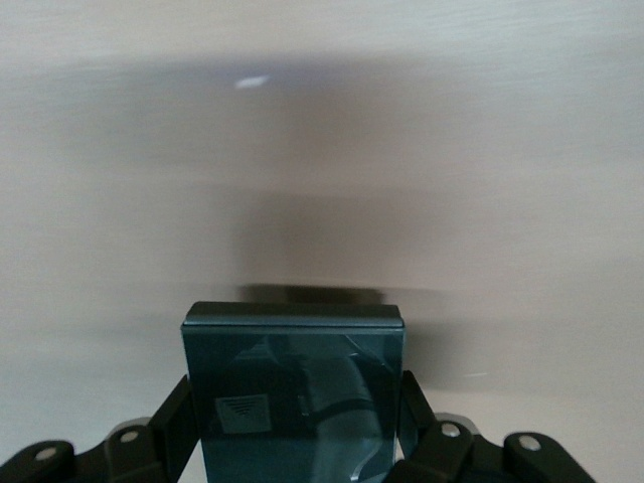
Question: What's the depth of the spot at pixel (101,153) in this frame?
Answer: Looks like 5.4 inches.

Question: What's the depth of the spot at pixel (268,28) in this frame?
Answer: Looks like 4.6 inches.

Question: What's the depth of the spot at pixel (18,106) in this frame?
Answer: Looks like 5.3 inches.

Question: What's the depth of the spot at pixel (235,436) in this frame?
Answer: Looks like 5.5 inches.

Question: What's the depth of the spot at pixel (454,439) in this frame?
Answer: Looks like 4.1 inches.

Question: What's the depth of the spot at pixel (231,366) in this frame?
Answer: Looks like 5.1 inches.

